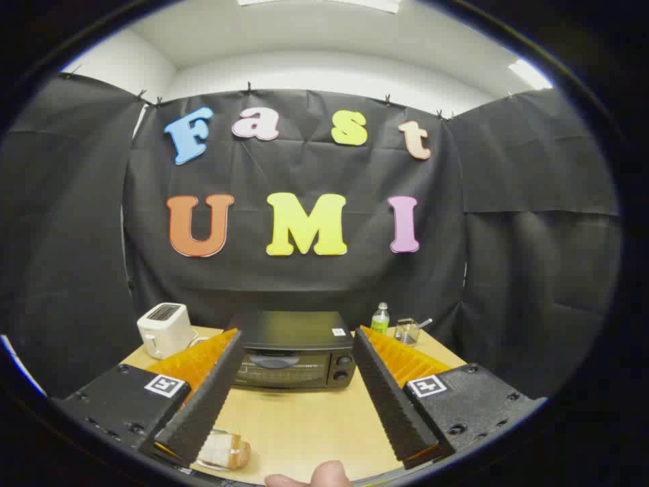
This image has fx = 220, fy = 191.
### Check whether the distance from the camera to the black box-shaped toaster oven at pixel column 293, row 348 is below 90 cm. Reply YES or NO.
YES

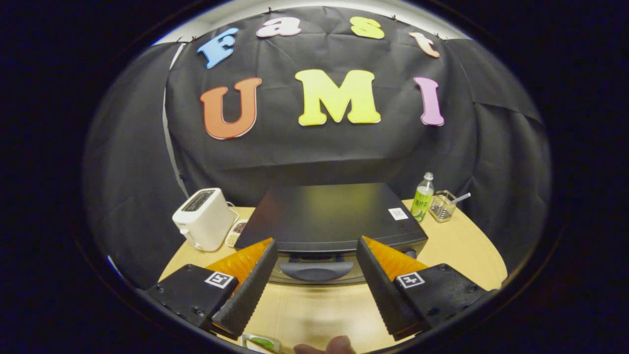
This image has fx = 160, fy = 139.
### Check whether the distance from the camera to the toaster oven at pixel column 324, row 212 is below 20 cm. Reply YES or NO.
NO

